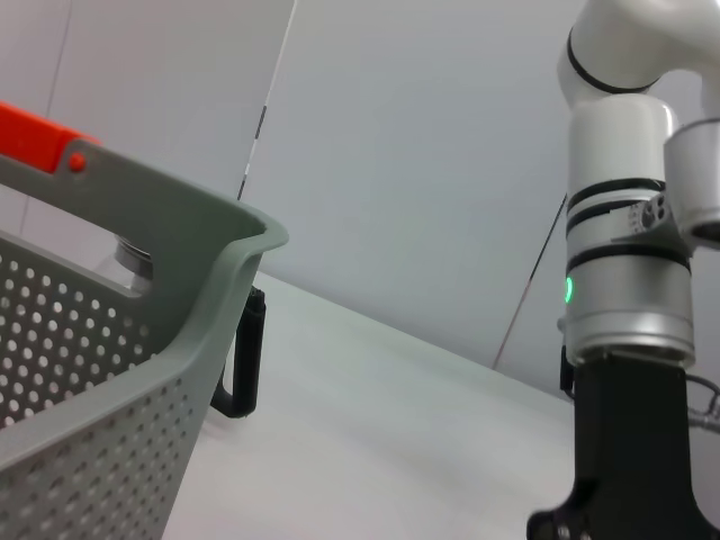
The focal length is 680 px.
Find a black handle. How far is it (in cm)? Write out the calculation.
Position in the image: (239, 404)
Opposite edges: (229, 417), (265, 314)
Span in the image = sqrt((265 - 229)^2 + (417 - 314)^2) = 109 px
True span ≈ 7.7 cm
Distance from the camera = focal length * true span / span in the image = 680 * 7.7 / 109 = 48.0 cm
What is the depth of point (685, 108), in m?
0.762
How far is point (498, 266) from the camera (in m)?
0.839
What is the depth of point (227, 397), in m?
0.484
